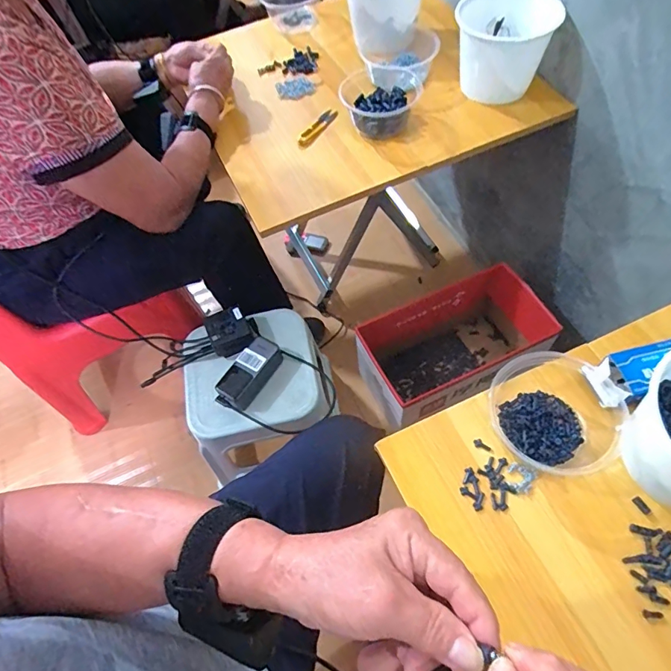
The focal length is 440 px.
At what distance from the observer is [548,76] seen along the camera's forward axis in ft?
2.679

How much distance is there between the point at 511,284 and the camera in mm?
1005

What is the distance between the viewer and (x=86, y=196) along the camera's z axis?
0.768m

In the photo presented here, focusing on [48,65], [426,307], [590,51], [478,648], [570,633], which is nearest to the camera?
[478,648]

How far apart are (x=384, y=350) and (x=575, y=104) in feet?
1.936

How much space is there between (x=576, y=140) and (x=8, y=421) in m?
1.527

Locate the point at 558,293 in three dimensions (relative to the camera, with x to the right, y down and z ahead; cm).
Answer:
(51.4, -9.0, 102.1)

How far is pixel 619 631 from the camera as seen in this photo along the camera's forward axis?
0.383 m

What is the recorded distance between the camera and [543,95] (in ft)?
2.690

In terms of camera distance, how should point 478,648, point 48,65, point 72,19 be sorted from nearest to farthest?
point 478,648
point 48,65
point 72,19

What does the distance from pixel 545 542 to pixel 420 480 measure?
13.9cm

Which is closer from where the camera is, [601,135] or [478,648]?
[478,648]

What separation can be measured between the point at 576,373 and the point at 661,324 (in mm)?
156

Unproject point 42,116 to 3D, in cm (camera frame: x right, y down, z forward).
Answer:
(-41.0, -30.2, 66.4)

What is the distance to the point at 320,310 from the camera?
1280mm

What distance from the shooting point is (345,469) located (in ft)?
1.758

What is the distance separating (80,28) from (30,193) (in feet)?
3.609

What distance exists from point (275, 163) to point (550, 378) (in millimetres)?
573

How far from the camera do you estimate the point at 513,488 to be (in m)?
0.464

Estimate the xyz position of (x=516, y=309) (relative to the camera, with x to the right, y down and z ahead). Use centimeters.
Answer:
(40.4, -5.2, 98.6)

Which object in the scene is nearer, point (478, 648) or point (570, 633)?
point (478, 648)

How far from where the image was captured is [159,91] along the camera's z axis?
3.265 ft
